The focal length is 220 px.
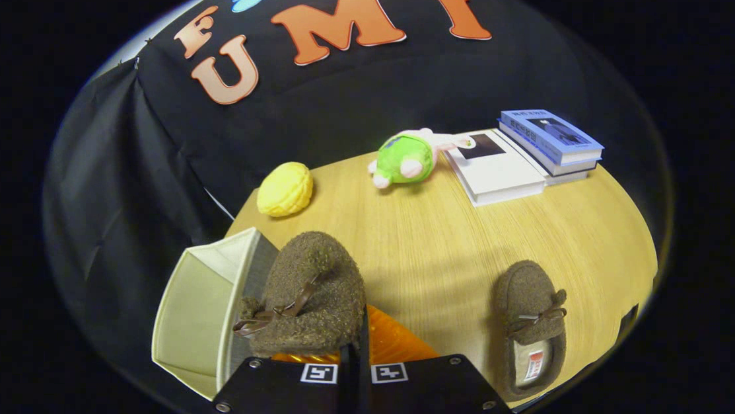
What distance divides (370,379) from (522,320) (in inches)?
7.91

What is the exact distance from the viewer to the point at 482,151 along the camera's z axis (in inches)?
17.47

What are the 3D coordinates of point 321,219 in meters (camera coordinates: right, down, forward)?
(-0.106, 0.032, 0.499)

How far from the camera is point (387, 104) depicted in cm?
62.5

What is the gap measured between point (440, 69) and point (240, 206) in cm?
112.1

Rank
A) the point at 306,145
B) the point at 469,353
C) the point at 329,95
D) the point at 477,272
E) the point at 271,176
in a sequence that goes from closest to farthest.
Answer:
the point at 469,353 → the point at 477,272 → the point at 271,176 → the point at 329,95 → the point at 306,145

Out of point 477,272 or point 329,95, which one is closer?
point 477,272

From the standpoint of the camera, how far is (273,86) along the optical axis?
588 mm

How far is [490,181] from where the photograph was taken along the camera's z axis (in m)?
0.36

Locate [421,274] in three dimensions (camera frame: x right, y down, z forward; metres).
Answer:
(0.084, 0.118, 0.311)

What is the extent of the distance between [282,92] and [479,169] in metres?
0.67

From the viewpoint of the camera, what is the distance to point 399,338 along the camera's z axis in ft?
0.31

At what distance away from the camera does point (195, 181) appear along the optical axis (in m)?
0.79

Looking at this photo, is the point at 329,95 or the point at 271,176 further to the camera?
the point at 329,95

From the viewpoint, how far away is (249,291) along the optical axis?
18.0 cm

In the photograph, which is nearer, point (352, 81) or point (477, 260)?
point (477, 260)

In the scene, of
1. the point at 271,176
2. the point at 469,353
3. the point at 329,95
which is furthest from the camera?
the point at 329,95

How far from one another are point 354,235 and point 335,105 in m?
0.51

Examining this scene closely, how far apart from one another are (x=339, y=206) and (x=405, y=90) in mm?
462

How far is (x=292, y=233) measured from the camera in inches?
19.37

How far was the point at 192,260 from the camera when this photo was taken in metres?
0.26

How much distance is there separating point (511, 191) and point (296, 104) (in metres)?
0.70

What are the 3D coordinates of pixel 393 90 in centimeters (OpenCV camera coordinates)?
(8.5, -41.9, 58.9)
